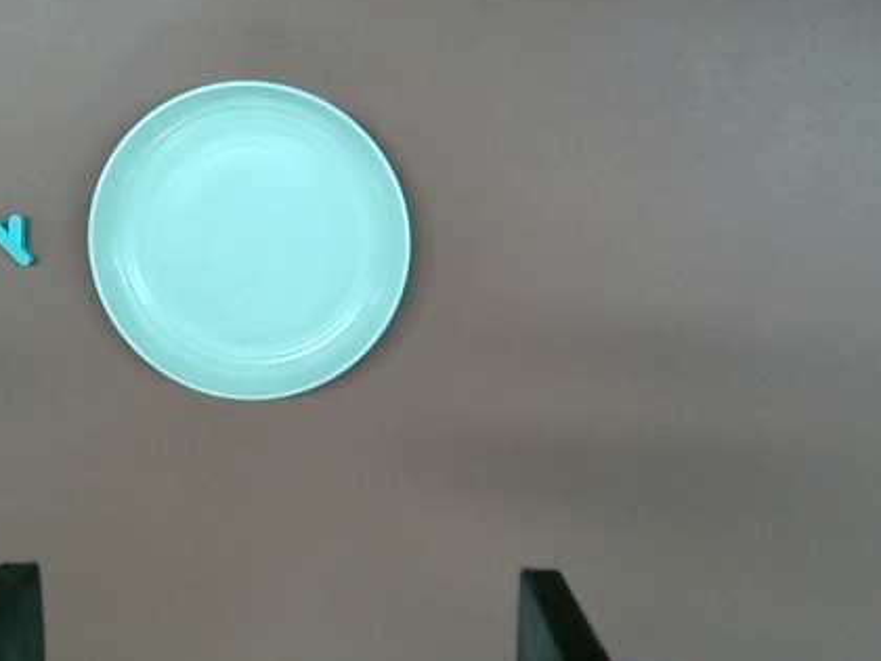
Operator: Could a parallel gripper set to 50 cm close around the blue plate at pixel <248, 223>? Reply YES or NO.
Robot: YES
Operator: Work out how far the blue plate at pixel <248, 223> is from the camera's viewpoint. Give it in cm. Digits only.
Robot: 51.8
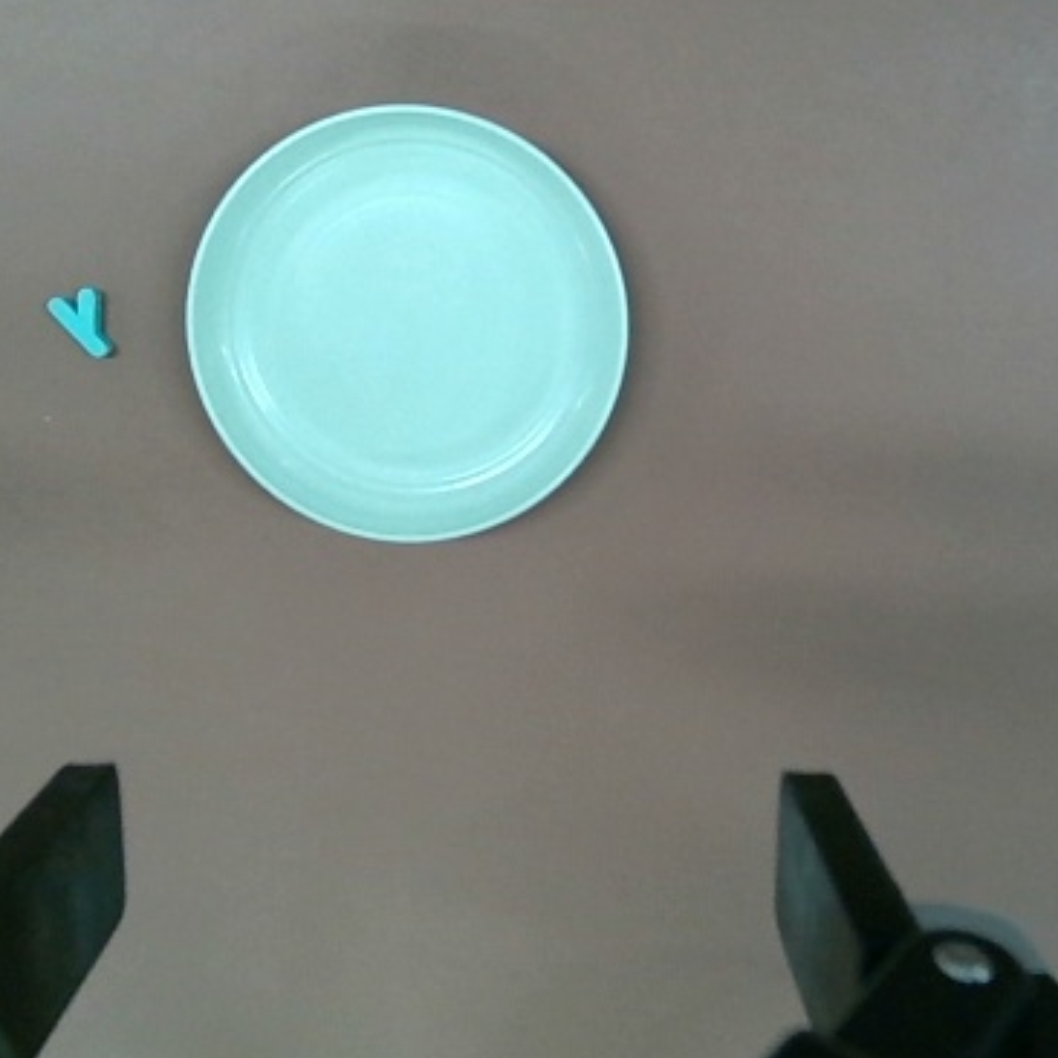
Operator: Work out how far the blue plate at pixel <406, 304> is from the camera's viewpoint. Give it in cm. Digits only.
Robot: 52.1
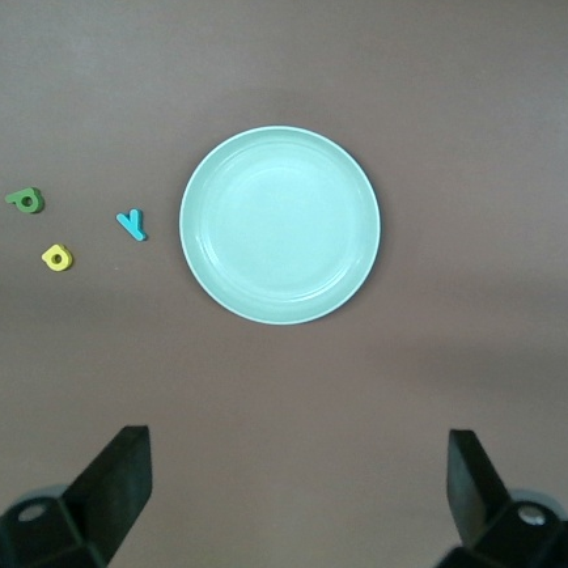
Operator: Work out how far the blue plate at pixel <279, 215> is from the camera's viewpoint. Give it in cm. Digits only.
Robot: 51.9
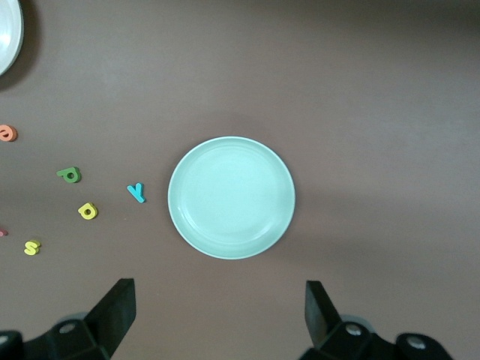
Operator: Work out how far the blue plate at pixel <232, 190> is from the camera's viewpoint. Give it in cm. Digits only.
Robot: 47.3
